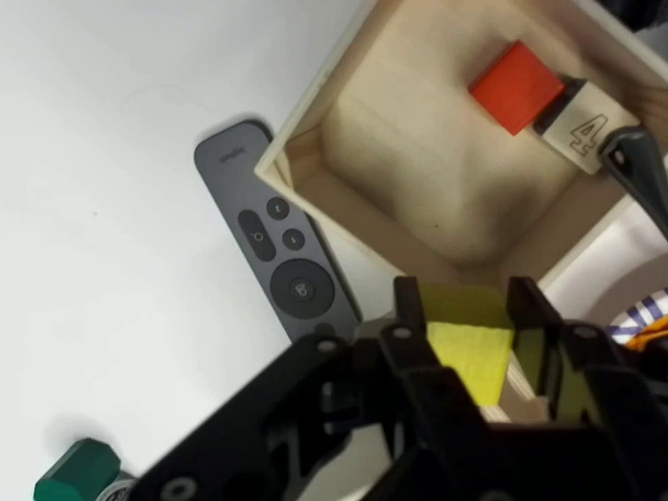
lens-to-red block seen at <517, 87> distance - 8.5 inches
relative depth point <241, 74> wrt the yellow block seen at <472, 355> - 4.6 inches
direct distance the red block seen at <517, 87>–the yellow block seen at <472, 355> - 5.0 inches
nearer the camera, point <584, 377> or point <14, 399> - point <584, 377>
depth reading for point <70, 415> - 15.0 inches
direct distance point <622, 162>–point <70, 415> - 15.3 inches
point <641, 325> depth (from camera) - 9.3 inches
